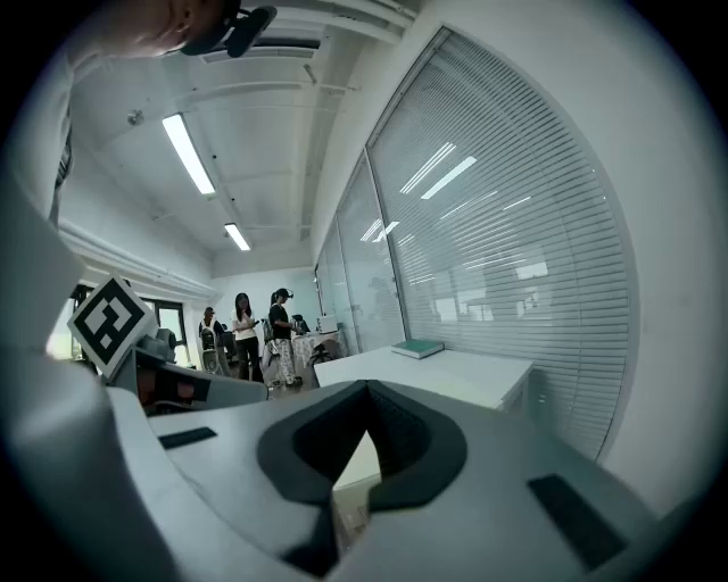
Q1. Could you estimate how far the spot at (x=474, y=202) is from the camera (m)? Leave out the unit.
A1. 0.54

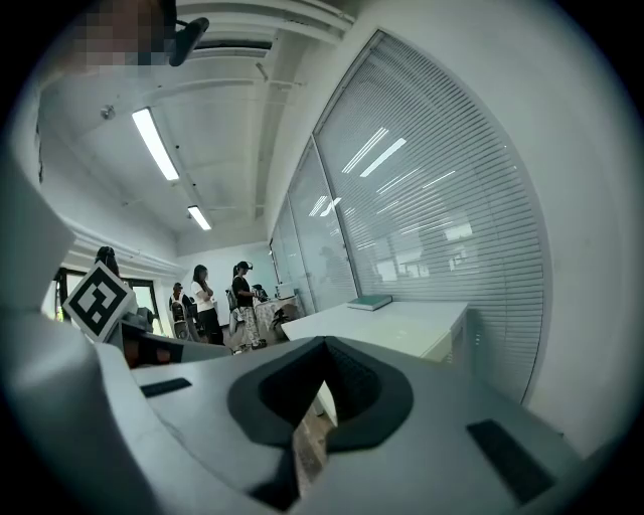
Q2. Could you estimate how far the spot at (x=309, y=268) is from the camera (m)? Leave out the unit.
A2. 1.97

